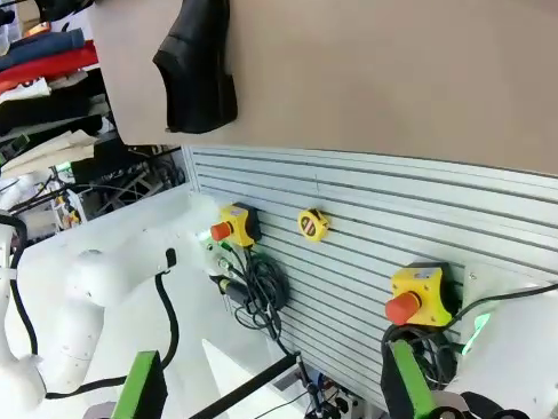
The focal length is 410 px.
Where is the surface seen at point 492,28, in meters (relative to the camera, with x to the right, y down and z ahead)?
(0.170, -0.147, 0.281)

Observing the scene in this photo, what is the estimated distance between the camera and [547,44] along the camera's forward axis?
250 mm

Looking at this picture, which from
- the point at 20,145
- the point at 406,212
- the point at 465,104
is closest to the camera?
the point at 465,104

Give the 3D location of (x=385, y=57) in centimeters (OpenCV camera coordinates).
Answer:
(10.3, -14.7, 37.5)

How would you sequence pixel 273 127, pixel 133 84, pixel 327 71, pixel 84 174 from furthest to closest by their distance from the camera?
pixel 84 174
pixel 133 84
pixel 273 127
pixel 327 71

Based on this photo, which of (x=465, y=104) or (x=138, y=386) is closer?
(x=138, y=386)

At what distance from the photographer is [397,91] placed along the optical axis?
0.380m

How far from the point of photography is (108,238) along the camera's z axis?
72.30 inches

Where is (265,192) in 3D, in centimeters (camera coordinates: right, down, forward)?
(-2.8, -3.5, 88.0)

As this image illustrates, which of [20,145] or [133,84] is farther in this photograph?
[133,84]

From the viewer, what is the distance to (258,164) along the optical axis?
864 mm

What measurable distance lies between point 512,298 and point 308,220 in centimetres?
40.2

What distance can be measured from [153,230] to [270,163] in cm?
34.9

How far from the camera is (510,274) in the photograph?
0.483 m

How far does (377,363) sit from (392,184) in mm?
389

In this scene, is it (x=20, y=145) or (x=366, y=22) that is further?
(x=20, y=145)

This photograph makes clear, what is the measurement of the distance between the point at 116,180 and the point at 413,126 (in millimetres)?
3574

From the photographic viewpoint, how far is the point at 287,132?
53.3 centimetres

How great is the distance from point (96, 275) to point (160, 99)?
39.2 cm

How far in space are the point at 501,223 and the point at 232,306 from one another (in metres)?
0.977

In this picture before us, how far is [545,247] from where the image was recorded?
43.3 cm

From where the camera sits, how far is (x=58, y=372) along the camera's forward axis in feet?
2.653

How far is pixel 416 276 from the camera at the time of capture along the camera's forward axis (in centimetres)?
56.6
